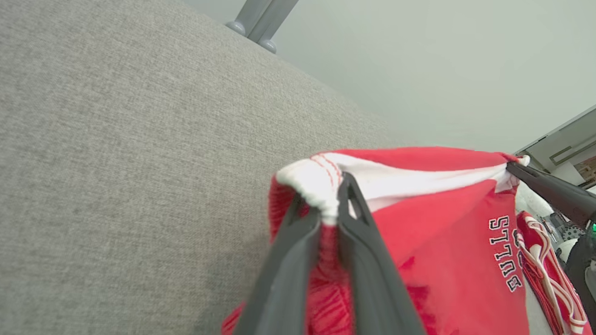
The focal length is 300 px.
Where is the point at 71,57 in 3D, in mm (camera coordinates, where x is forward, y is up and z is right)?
(156, 56, -116)

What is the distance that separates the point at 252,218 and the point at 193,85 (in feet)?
0.32

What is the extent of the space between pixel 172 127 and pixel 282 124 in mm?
87

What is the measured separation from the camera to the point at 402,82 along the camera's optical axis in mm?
722

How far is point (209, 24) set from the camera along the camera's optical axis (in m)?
0.26

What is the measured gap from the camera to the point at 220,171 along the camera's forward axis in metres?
0.17

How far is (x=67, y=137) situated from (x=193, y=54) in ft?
0.37

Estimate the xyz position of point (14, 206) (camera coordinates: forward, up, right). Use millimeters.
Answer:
(109, -14, -101)

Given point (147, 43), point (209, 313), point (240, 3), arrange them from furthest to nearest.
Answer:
point (240, 3) > point (147, 43) > point (209, 313)

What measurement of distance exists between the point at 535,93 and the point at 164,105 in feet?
3.32

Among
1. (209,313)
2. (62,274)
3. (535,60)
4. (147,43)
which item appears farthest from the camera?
(535,60)

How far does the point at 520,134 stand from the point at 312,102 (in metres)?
0.99

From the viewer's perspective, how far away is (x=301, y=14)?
1.878 ft

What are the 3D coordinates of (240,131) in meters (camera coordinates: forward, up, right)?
(0.199, 0.024, -0.037)

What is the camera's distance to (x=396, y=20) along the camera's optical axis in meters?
0.59

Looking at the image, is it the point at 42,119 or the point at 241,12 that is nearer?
the point at 42,119

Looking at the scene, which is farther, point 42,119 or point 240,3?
point 240,3

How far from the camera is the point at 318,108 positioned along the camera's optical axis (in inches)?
11.42

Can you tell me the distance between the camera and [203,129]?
0.18m

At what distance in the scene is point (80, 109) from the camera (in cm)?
14.3

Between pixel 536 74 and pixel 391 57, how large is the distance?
443 mm

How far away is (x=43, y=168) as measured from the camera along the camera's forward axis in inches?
4.75

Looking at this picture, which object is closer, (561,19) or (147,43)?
(147,43)
